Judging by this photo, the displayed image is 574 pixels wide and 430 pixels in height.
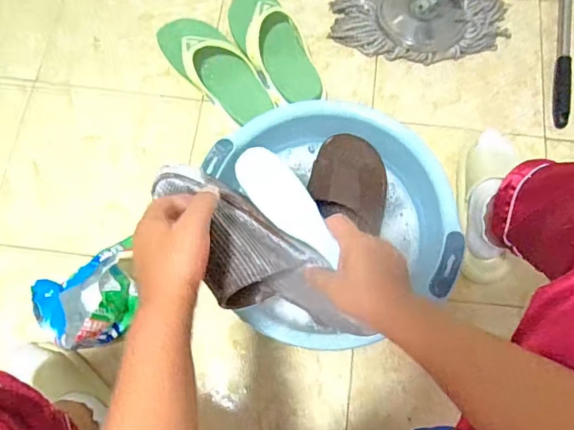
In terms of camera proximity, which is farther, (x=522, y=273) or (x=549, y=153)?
(x=549, y=153)

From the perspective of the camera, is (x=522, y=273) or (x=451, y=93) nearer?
(x=522, y=273)

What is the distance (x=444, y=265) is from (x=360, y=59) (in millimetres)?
457

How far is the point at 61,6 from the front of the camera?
37.61 inches

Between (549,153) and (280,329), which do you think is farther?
(549,153)

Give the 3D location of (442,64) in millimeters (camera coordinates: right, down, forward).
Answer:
(294, -284, 910)

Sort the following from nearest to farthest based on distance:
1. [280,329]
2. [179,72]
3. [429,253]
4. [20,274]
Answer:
[280,329] < [429,253] < [20,274] < [179,72]

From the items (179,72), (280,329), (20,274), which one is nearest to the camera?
(280,329)

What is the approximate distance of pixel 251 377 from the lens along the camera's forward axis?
29.37 inches

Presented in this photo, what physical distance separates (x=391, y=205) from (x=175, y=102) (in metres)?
0.435

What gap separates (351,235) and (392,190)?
352mm

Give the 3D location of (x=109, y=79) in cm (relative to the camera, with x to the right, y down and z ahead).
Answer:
(-32.8, -25.0, 90.6)

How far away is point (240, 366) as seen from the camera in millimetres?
749

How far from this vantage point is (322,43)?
0.931m

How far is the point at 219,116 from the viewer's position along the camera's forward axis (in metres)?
0.886

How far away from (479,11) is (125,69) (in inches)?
26.89

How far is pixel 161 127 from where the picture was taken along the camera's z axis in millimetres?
886

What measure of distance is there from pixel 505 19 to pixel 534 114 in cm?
20.2

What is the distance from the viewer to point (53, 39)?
3.084ft

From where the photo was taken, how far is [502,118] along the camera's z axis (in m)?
0.893

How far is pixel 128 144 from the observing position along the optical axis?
881mm

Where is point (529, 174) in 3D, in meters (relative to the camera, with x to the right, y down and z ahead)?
(0.308, -0.051, 0.606)

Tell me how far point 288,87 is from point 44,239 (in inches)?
19.39
